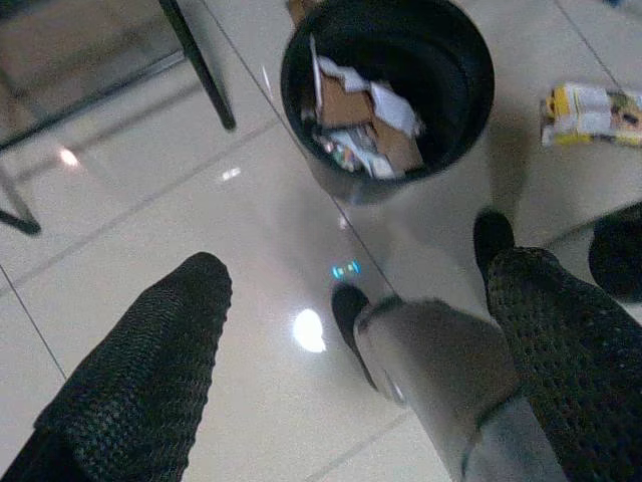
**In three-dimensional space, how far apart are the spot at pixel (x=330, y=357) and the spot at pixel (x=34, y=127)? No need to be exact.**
approximately 57 cm

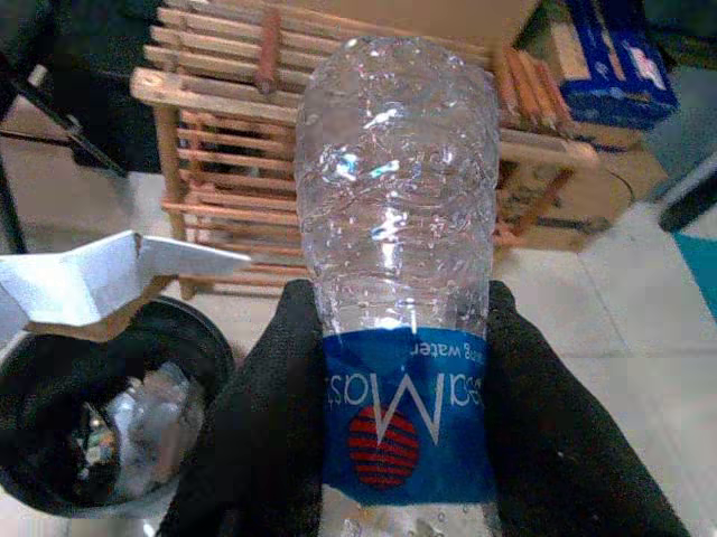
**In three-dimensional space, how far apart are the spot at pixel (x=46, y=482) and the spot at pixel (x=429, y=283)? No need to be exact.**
approximately 63 cm

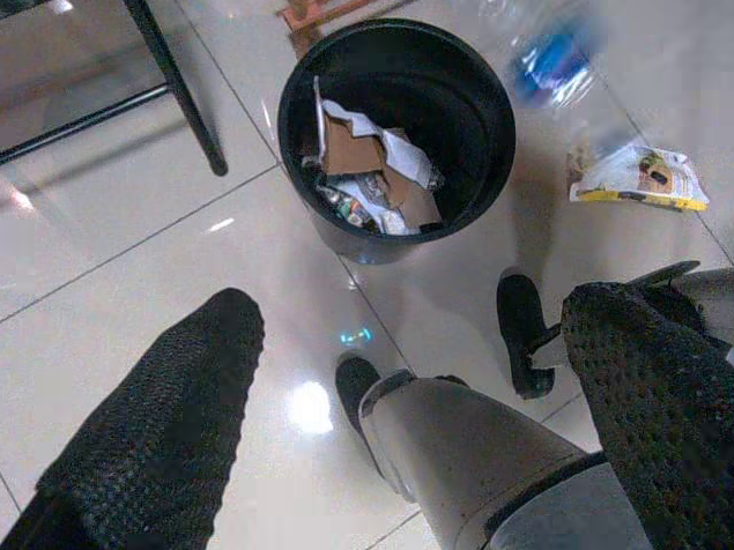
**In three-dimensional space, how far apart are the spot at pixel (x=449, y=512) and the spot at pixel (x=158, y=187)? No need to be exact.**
approximately 64 cm

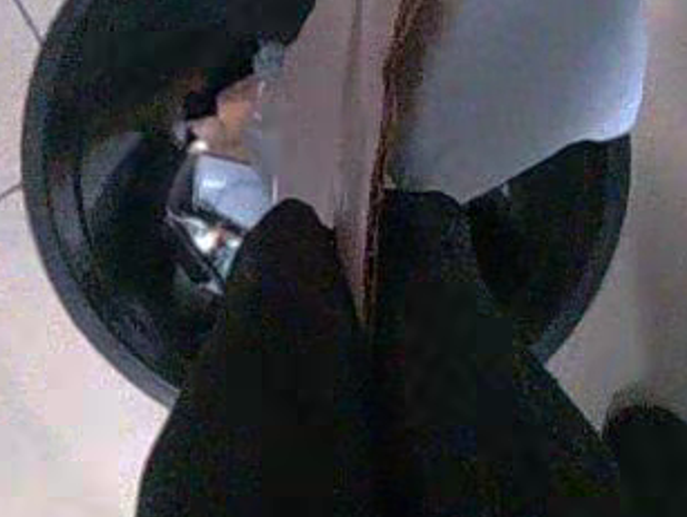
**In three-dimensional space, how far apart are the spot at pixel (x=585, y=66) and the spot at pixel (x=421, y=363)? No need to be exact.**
approximately 6 cm

